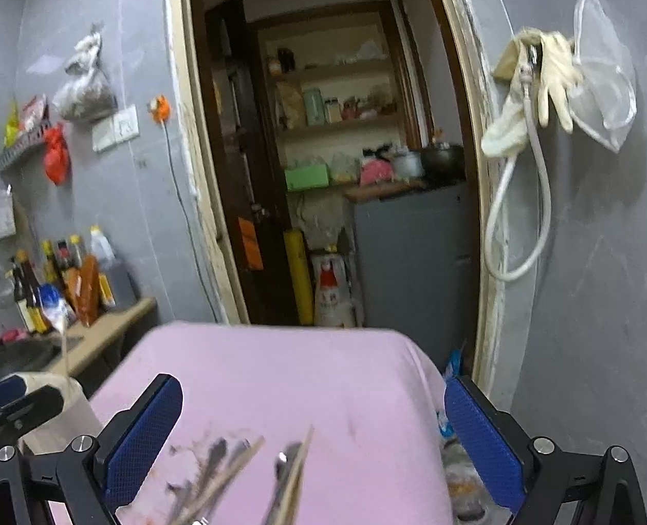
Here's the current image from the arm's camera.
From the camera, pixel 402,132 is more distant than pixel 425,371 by 56 inches.
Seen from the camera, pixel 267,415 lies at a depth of 14 inches.
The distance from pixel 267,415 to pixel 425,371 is 9 inches.
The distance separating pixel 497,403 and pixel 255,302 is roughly 34 inches.
